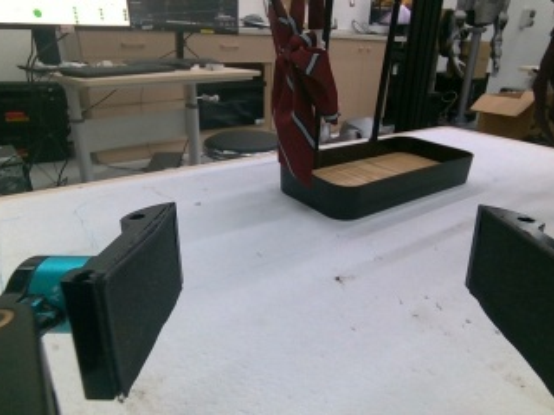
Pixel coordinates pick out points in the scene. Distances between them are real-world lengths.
Can you measure the spot at pixel (40,85) to the spot at pixel (532,30)? Tell me briefly.
Straight line: 4.17 m.

Figure out whether the spot at pixel (44,89) or the spot at pixel (532,30) is nearer the camera. Answer in a sentence.
I'd say the spot at pixel (44,89).

Looking at this photo, is the spot at pixel (167,40) or the spot at pixel (104,135) farther from where the picture was taken? Answer in a sentence.
The spot at pixel (167,40) is further.

